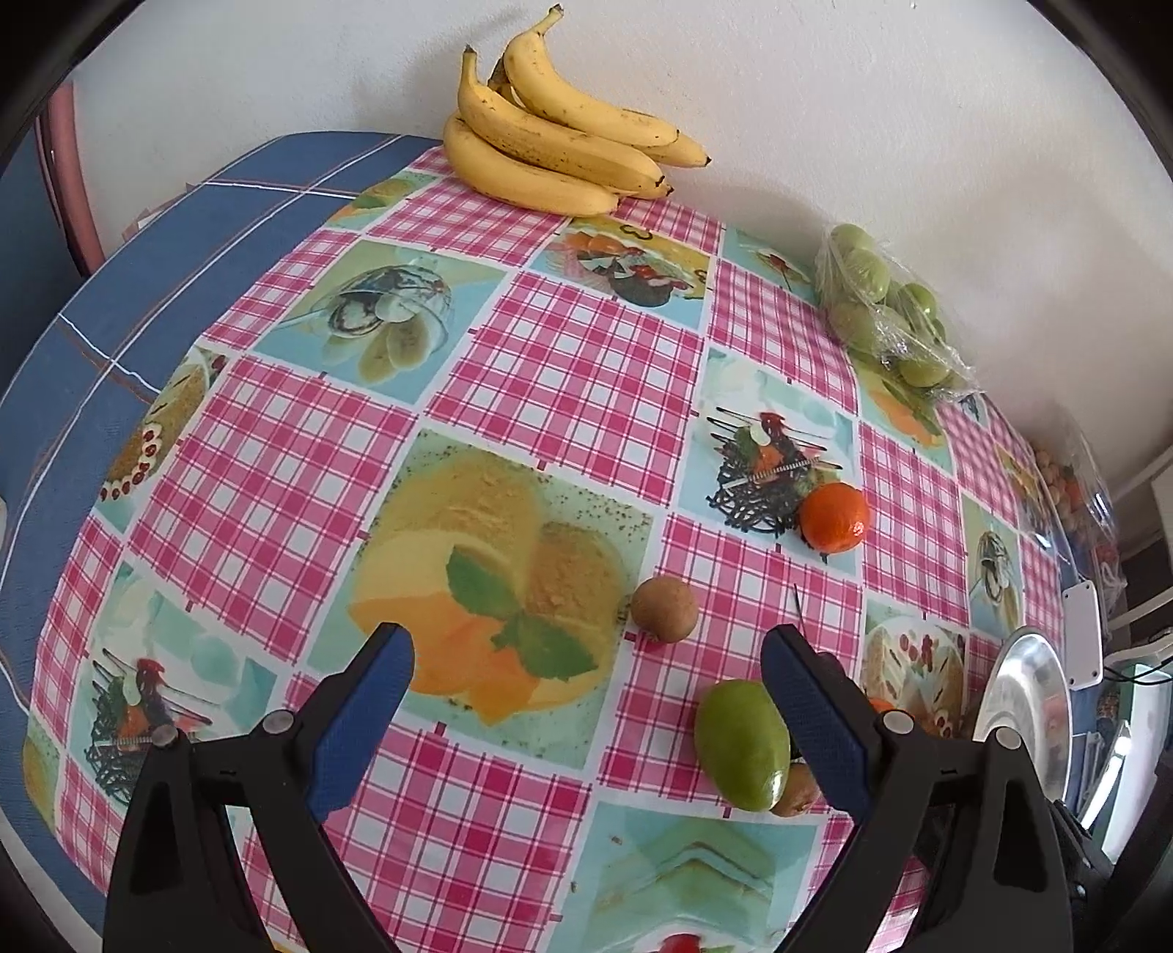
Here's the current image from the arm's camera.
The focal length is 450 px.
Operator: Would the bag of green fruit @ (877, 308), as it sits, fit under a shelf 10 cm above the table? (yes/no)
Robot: yes
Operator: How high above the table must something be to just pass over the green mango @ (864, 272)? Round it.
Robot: It reaches 7 cm.
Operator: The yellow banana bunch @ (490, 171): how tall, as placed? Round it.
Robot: Its top is 4 cm up.
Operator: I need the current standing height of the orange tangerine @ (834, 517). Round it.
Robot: It stands 3 cm high.
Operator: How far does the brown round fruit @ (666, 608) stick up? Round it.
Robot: I'd say 2 cm.
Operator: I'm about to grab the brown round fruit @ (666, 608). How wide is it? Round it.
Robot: About 3 cm, judging by the image.
